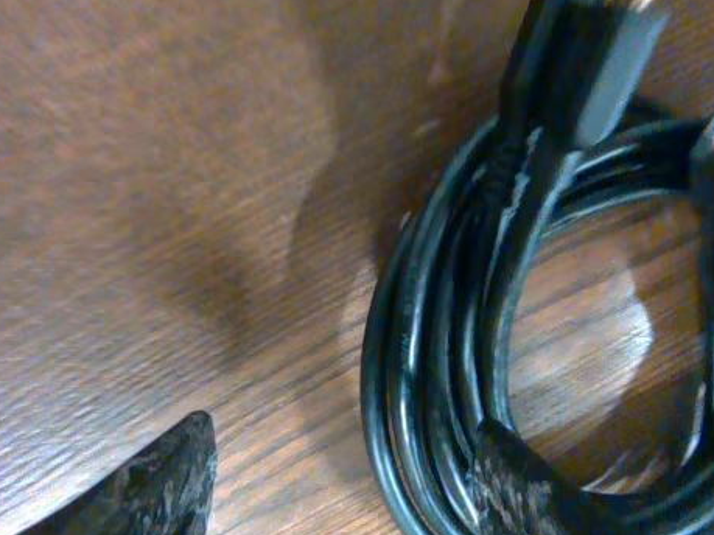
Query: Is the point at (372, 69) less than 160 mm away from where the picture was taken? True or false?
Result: True.
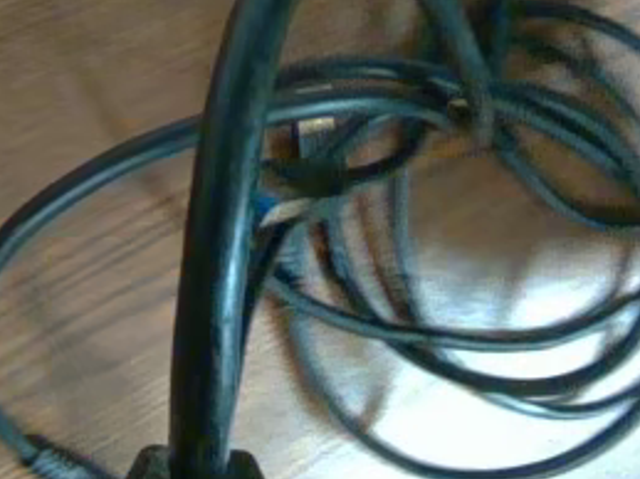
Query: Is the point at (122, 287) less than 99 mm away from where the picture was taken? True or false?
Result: False.
